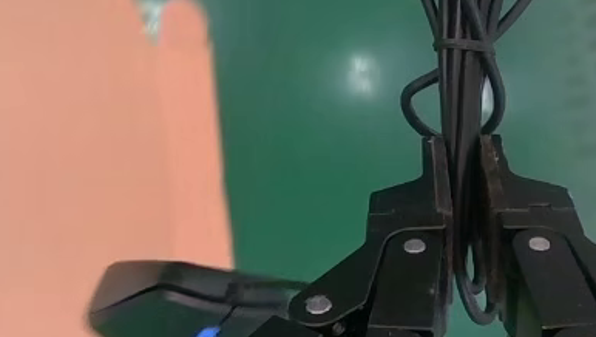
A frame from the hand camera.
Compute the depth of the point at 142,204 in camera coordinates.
Approx. 49.3 centimetres.
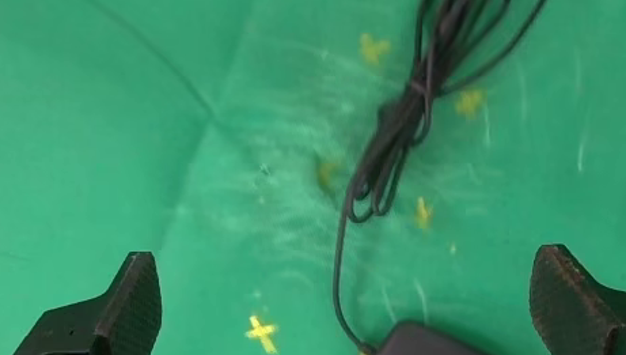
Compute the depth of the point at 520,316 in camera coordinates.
Approx. 31.6 centimetres.
